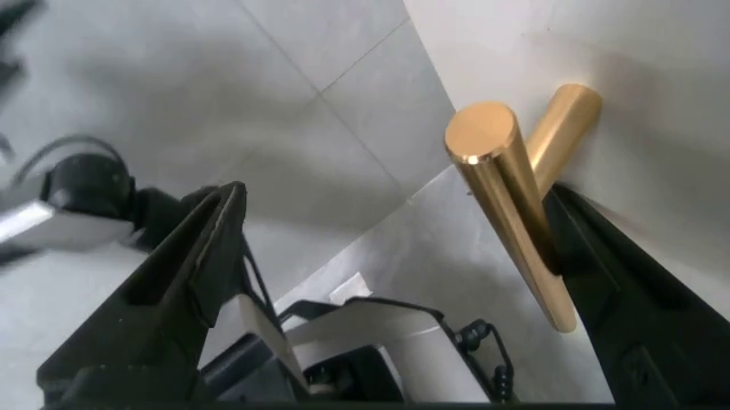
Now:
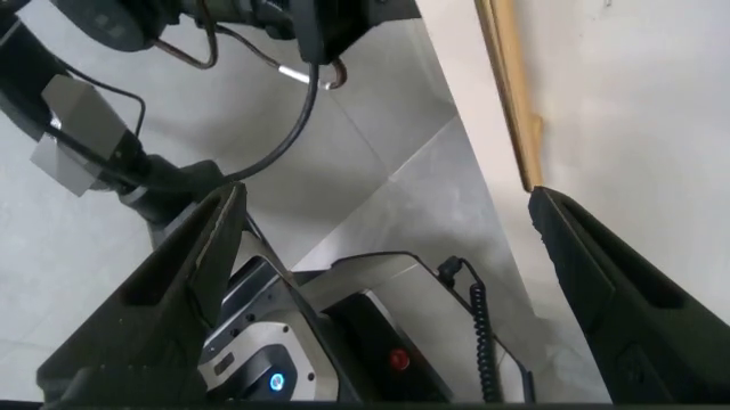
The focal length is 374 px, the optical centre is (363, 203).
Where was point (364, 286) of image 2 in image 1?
[377, 340]
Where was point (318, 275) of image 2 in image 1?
[329, 311]
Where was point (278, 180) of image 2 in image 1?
[303, 185]
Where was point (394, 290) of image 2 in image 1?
[408, 352]
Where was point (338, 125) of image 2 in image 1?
[372, 131]
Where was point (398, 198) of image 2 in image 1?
[433, 210]
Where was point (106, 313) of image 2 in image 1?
on the gripper
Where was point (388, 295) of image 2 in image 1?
[401, 356]
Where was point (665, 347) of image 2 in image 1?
on the gripper
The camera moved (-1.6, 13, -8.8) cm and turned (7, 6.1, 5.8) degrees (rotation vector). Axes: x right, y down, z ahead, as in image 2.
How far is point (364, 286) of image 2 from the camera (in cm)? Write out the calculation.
In image 1: (377, 340)
Lens distortion: small
Without the rotation = (377, 340) rotated by (-7, -6.1, -5.8) degrees = (354, 394)
Shift in y = 394 - 286 = 108 px
Pixels from centre = 394 - 203 = 191 px
Depth = (focal length * move down - pixels from centre * move ahead) / shift = (374 * 13 - 191 * (-8.8)) / 108 = (4862 - (-1680.8)) / 108 = 6542.8 / 108 = 60.6 cm
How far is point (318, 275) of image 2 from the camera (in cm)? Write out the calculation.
In image 1: (329, 311)
Lens distortion: small
Without the rotation = (329, 311) rotated by (-7, -6.1, -5.8) degrees = (300, 370)
Shift in y = 370 - 275 = 95 px
Pixels from centre = 370 - 203 = 167 px
Depth = (focal length * move down - pixels from centre * move ahead) / shift = (374 * 13 - 167 * (-8.8)) / 95 = (4862 - (-1469.6)) / 95 = 6331.6 / 95 = 66.6 cm
